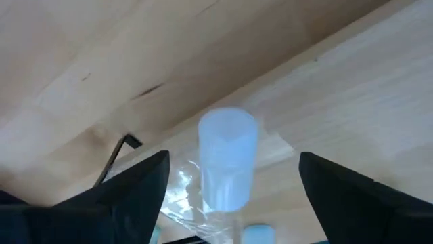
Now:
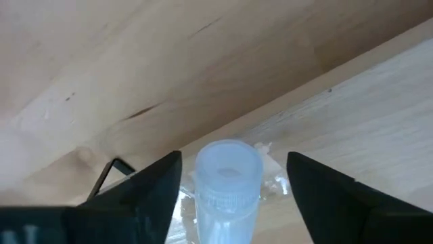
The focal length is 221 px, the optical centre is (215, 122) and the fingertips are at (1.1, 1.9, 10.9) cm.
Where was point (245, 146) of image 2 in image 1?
[242, 113]
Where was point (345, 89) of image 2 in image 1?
[331, 57]
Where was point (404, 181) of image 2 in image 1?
[388, 145]
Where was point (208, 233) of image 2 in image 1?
[210, 189]
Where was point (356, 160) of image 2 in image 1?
[341, 125]
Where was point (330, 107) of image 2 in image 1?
[317, 75]
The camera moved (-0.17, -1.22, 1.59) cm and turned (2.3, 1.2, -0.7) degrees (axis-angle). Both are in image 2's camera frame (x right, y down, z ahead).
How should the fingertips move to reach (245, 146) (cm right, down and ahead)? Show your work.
In image 1: (242, 113)
Lens distortion: small
With the camera's turn undone = (242, 113) rotated by (-2.3, -1.2, 0.7) degrees = (237, 122)
Shift in y = 122 - 146 = -24 px
Pixels from centre = 122 - 122 = 0 px
Depth = (focal length * move down - pixels from centre * move ahead) / shift = (221 * (-1.22) - 0 * 1.59) / (-24) = (-269.62 - 0) / (-24) = -269.62 / (-24) = 11.2 cm
Right of the camera = (x - centre x) * depth / focal length = (245 - 215) * 11.2 / 221 = 1.5 cm
Down from the camera = (y - centre y) * depth / focal length = (146 - 122) * 11.2 / 221 = 1.2 cm
From the fingertips = (right, down, depth) - fingertips = (1.5, 1.2, 11.2) - (1.1, 1.9, 10.9) = (0.4, -0.7, 0.3) cm
Between the fingers? yes
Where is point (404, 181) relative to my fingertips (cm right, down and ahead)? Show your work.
In image 1: (388, 145)
Lens distortion: small
With the camera's turn undone = (388, 145) rotated by (-2.3, -1.2, 0.7) degrees = (381, 156)
Shift in y = 156 - 181 = -25 px
Pixels from centre = 156 - 122 = 34 px
Depth = (focal length * move down - pixels from centre * move ahead) / shift = (221 * (-1.22) - 34 * 1.59) / (-25) = (-269.62 - 54.06) / (-25) = -323.68 / (-25) = 12.9 cm
Right of the camera ≈ 11.2 cm
Down from the camera ≈ 3.6 cm
From the fingertips = (right, down, depth) - fingertips = (11.2, 3.6, 12.9) - (1.1, 1.9, 10.9) = (10.1, 1.7, 2.0) cm
Between the fingers? no
